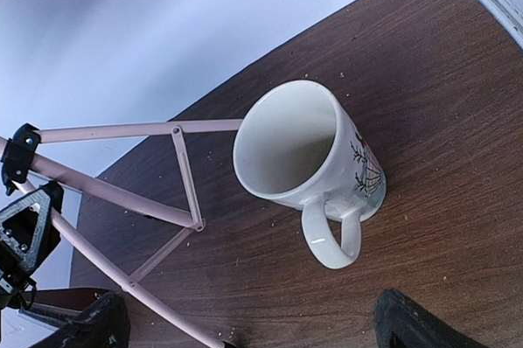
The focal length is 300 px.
Query: If I crop a thin strip at a time from the right side, which of the thin pink rod at x=63, y=136 or the white mug at x=302, y=156 stays in the picture longer?
Result: the thin pink rod
Query: Which side of the thin pink rod at x=63, y=136 needs a block so the white mug at x=302, y=156 can't slide sideways into it, right or left, from the camera's view?
Result: right
